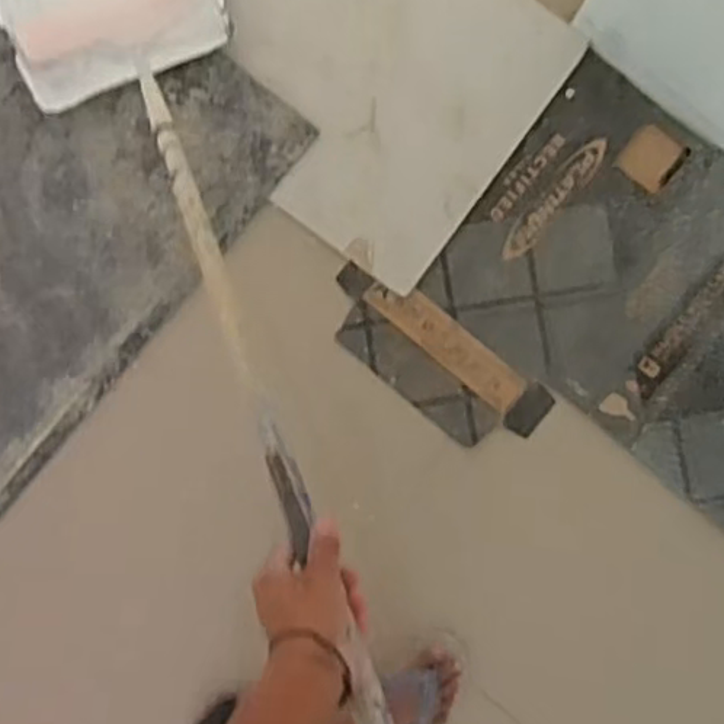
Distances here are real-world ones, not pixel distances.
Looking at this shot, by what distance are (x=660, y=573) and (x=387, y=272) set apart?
0.554m

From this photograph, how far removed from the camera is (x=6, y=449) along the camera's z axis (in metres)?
1.225

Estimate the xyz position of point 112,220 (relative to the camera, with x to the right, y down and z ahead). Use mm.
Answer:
(-342, -195, 1227)

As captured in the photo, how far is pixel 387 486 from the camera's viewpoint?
1248mm

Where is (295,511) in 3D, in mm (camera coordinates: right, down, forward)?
(-50, 112, 678)

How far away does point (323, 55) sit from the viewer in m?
1.245

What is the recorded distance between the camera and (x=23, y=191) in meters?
1.240

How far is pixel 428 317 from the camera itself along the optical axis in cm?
124.1

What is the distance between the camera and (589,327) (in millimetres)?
1250

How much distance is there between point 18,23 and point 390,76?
0.509 metres

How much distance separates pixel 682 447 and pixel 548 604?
0.282m

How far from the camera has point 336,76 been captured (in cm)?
124.6

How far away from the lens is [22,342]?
1.228 m

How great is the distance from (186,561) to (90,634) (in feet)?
0.538

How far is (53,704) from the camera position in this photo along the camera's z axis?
123.5 cm

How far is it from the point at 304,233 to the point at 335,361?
0.182 meters

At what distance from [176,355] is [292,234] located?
0.756 feet

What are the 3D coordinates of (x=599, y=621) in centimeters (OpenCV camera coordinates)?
(32.2, 35.1, 122.1)
